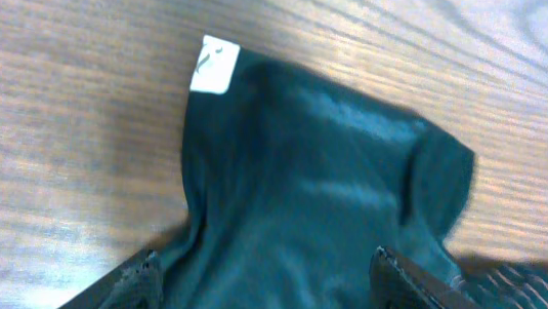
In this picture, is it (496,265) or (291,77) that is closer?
(291,77)

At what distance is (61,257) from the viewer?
14.3cm

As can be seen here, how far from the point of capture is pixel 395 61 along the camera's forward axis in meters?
0.217

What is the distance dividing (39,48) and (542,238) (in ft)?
1.093

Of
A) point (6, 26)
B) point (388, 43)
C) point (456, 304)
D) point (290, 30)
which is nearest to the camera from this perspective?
point (456, 304)

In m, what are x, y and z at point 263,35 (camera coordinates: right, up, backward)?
(-0.006, 0.068, -0.188)

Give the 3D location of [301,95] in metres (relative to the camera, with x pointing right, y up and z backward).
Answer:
(0.016, 0.033, -0.190)

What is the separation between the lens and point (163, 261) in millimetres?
156

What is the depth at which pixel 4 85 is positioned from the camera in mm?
143

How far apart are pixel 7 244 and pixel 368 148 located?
0.610 feet

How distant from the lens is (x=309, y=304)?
17.8cm

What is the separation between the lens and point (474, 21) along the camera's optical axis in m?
0.246

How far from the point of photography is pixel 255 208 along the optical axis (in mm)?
174

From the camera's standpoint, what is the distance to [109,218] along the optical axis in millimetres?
151

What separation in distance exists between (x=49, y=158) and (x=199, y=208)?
71mm

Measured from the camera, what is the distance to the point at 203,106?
0.171 meters

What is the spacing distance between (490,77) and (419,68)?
0.212 feet

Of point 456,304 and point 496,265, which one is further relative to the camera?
point 496,265

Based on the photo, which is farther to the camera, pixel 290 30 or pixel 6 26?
pixel 290 30

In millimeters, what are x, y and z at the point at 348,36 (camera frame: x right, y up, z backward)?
(46, 74, -207)

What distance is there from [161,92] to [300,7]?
98 mm

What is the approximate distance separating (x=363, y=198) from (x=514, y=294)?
0.131m

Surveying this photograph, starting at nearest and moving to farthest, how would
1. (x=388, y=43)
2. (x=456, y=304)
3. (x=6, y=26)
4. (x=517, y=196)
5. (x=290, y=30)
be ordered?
1. (x=456, y=304)
2. (x=6, y=26)
3. (x=290, y=30)
4. (x=388, y=43)
5. (x=517, y=196)
